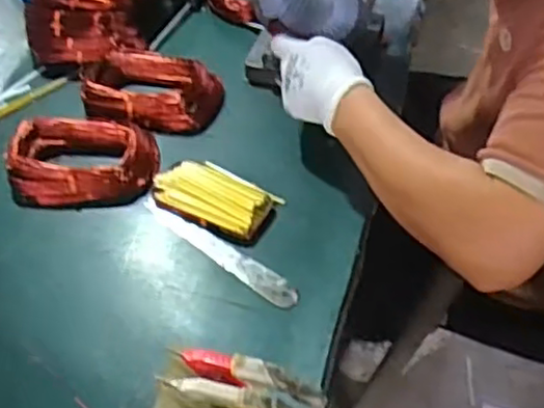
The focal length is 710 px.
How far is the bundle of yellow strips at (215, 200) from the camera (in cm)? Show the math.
Edges: (159, 173), (264, 221)
True span ≈ 14.1 cm
Span in the image = √((264 - 159)² + (221 - 173)²) = 115 px
Distance from the camera = focal length · true span / span in the image = 710 · 14.1 / 115 = 87.1 cm
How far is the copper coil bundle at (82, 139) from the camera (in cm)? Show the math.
Edges: (4, 160), (160, 160)
True span ≈ 20.3 cm
Span in the image = 160 - 4 = 156 px
Distance from the camera = focal length · true span / span in the image = 710 · 20.3 / 156 = 92.4 cm
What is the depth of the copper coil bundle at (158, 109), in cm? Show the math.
Edges: (80, 74), (224, 101)
True span ≈ 20.7 cm
Span in the image = √((224 - 80)² + (101 - 74)²) = 147 px
Distance from the camera = focal length · true span / span in the image = 710 · 20.7 / 147 = 100.0 cm
